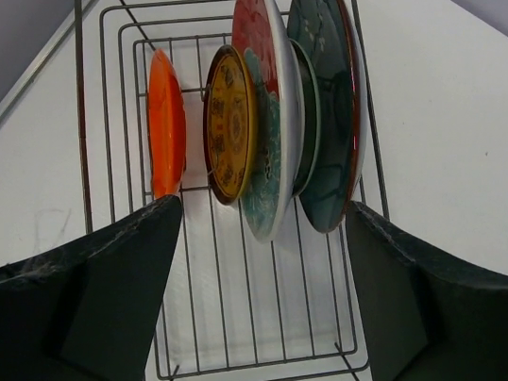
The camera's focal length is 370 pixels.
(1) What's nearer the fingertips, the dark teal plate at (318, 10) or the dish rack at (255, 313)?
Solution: The dark teal plate
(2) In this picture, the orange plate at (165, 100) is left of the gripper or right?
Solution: Left
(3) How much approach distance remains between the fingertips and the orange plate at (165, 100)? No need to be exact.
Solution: 153mm
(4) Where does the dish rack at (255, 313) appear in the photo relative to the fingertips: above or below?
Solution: Below
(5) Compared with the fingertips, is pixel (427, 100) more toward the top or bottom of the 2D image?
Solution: Top
